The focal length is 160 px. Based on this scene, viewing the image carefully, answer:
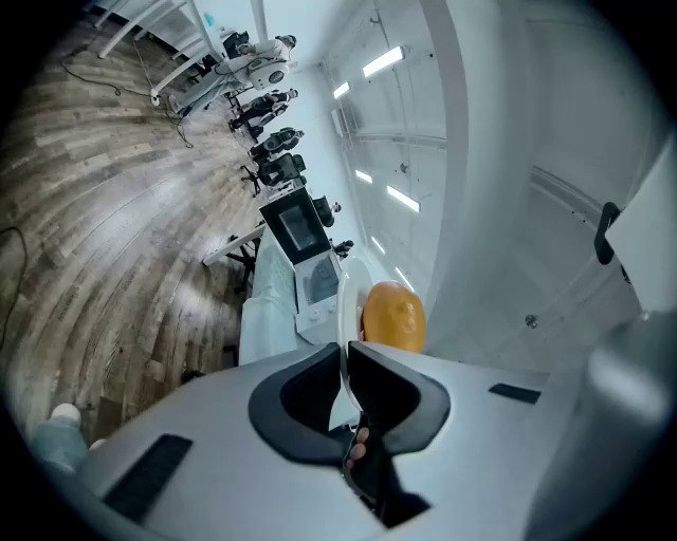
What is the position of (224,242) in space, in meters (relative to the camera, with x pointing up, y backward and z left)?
(0.262, -1.427, 1.160)

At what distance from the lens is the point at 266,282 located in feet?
1.87

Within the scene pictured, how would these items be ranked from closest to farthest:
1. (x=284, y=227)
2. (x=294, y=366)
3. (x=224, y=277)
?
(x=294, y=366) → (x=284, y=227) → (x=224, y=277)

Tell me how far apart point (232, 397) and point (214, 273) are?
148.7cm

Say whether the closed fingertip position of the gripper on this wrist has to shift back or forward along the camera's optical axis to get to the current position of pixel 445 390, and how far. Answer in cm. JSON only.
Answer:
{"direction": "back", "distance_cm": 6.2}

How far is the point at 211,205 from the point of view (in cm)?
135.6

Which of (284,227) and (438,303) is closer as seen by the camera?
(284,227)

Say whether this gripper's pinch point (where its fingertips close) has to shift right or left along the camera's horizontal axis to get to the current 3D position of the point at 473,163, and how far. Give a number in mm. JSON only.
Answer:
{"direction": "right", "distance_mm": 986}

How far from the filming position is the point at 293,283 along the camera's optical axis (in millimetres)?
778

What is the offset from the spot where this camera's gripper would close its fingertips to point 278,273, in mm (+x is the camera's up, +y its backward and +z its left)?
(31, -555, 265)

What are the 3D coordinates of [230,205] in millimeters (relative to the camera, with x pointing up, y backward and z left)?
(804, -1745, 1385)

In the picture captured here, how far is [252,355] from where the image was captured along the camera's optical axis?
1.266 feet

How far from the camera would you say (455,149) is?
0.87 m

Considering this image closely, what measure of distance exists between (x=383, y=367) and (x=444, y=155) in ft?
10.91

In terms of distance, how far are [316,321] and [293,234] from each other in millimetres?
450

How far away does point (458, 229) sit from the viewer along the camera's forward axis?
49.73 inches

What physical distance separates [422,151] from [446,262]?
2385mm

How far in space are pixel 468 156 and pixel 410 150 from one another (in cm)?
263.4

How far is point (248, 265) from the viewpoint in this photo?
1512 mm

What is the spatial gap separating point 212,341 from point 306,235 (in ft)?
3.16

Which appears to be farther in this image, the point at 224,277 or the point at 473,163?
the point at 224,277

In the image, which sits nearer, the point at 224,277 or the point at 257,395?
the point at 257,395

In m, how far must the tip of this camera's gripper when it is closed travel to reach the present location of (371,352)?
0.03

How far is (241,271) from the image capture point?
1.55 m

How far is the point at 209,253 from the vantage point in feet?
3.85

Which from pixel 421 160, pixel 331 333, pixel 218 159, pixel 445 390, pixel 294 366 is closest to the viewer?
pixel 445 390

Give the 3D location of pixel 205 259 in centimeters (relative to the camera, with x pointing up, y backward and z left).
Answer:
(6.9, -105.9, 105.3)
